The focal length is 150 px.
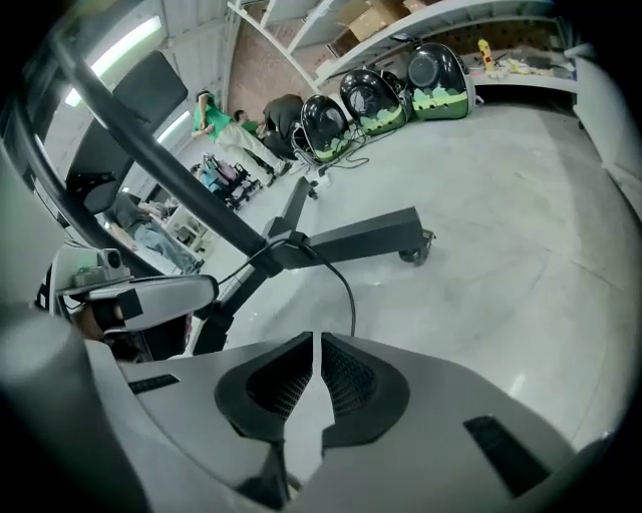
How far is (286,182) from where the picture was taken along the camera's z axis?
54.22 inches

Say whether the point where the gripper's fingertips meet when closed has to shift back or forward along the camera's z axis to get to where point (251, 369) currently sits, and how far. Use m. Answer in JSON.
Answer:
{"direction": "back", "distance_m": 0.048}

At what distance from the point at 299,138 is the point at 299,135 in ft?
0.07

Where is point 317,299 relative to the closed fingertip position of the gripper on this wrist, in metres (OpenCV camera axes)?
(0.009, 0.033, 0.215)

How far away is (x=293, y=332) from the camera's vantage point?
0.30 m

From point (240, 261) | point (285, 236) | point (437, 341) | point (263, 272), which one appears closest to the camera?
point (437, 341)

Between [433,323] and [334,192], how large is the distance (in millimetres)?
565

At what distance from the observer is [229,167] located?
2.33 metres

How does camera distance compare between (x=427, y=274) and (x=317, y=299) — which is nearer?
(x=427, y=274)

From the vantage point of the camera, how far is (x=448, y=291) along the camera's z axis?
181 mm

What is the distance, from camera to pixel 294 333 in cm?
29.9

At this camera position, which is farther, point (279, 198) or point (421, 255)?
point (279, 198)

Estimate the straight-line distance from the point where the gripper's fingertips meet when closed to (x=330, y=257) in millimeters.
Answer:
147

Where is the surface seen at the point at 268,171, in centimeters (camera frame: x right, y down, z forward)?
(-66.1, -120.8, 188.8)

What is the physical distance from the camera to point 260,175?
1.86 meters

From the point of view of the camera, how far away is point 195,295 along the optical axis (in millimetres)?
97

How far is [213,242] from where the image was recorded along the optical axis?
232.1cm

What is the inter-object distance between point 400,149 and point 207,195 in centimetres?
71.5

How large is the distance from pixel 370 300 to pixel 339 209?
338 millimetres

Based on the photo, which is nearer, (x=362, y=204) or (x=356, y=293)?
(x=356, y=293)

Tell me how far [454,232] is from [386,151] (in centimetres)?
57.2

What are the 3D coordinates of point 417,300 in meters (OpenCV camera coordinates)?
(0.154, 0.062, 0.204)

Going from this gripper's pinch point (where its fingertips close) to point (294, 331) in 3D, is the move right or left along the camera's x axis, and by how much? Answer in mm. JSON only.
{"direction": "left", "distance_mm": 39}

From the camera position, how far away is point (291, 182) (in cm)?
125.3

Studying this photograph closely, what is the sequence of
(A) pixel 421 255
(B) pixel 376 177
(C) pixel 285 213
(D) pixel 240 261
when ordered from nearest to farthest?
1. (A) pixel 421 255
2. (C) pixel 285 213
3. (B) pixel 376 177
4. (D) pixel 240 261

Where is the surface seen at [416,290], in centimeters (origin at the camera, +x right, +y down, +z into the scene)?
(15.8, 4.9, 21.3)

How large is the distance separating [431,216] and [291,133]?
1125mm
